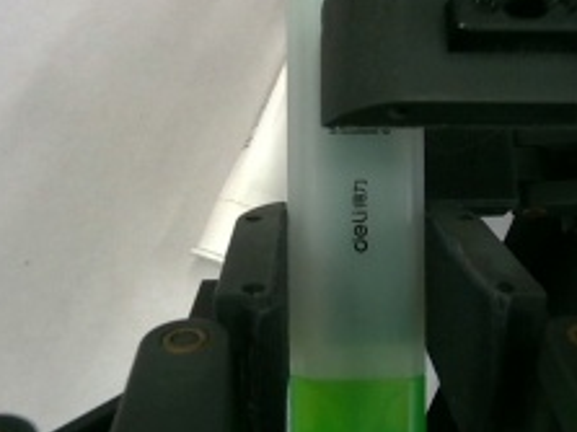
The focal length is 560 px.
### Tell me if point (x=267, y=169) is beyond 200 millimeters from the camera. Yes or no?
no

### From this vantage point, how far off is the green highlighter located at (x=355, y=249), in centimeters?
Approximately 8.5 centimeters.

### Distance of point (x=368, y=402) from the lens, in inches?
Close to 3.3 inches.

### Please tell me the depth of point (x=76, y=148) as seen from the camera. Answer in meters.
Its depth is about 0.177 meters.

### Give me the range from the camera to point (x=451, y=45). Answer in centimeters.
About 6.6 centimeters from the camera.

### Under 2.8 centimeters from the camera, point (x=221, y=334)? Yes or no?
no

